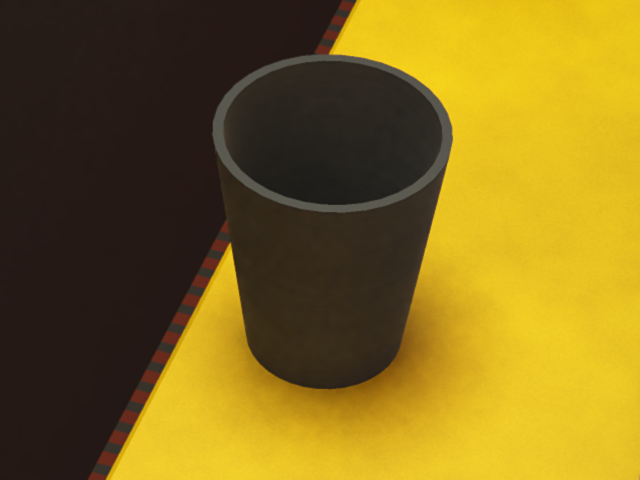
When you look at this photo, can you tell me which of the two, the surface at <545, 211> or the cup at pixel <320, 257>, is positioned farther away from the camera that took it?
the surface at <545, 211>

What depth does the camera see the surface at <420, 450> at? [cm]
75.2 cm

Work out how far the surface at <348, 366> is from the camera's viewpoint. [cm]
76.1 cm

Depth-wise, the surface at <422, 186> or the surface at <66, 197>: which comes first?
the surface at <422, 186>

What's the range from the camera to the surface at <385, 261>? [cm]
72.8 cm

